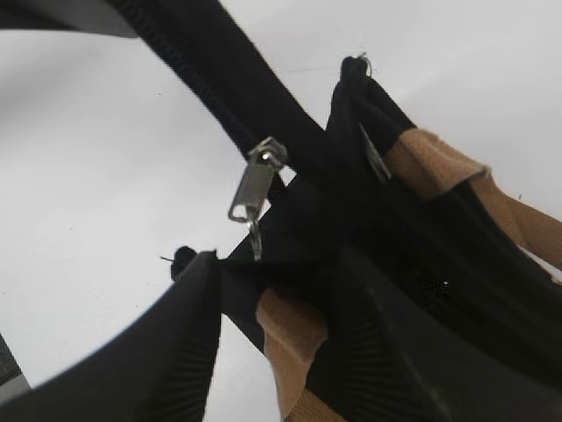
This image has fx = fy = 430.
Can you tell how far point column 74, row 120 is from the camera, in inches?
14.4
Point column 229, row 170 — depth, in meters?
0.346
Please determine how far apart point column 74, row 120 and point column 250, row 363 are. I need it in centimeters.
24.6
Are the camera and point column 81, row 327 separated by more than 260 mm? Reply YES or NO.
YES
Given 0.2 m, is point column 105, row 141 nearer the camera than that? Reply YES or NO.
NO
